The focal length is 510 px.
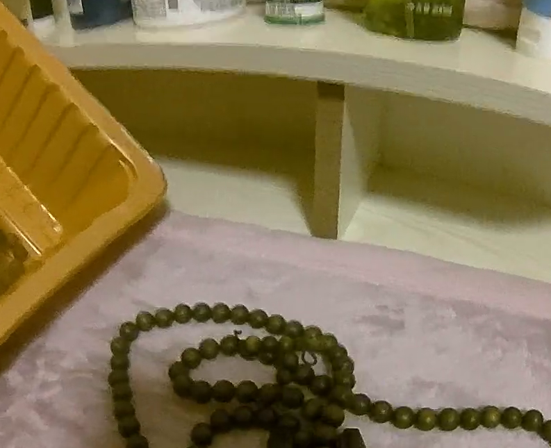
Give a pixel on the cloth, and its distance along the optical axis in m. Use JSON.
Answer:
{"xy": [490, 337], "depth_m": 0.202}

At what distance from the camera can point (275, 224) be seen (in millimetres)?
281

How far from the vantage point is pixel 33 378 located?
193 millimetres

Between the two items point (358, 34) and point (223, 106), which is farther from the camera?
point (223, 106)

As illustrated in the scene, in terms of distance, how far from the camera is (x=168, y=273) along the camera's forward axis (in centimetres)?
24.4

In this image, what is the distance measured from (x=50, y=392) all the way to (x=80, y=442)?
0.098 ft

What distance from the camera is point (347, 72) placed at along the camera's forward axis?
20.8cm

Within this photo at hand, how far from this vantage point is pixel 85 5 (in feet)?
0.909

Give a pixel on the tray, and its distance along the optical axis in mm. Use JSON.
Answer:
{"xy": [94, 142], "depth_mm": 255}

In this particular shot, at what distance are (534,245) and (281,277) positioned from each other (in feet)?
0.470

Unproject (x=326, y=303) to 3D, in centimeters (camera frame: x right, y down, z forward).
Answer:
(2.2, 3.4, 22.3)

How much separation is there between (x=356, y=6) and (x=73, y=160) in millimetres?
171

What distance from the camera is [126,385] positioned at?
7.31 inches

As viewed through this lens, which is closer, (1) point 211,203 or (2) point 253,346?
(2) point 253,346

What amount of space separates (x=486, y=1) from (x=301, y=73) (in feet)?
0.359

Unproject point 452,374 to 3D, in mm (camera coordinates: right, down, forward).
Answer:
(69, 57, 188)

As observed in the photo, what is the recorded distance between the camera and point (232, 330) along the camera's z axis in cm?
21.2

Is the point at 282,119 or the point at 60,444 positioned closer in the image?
the point at 60,444

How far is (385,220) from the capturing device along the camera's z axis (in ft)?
0.919
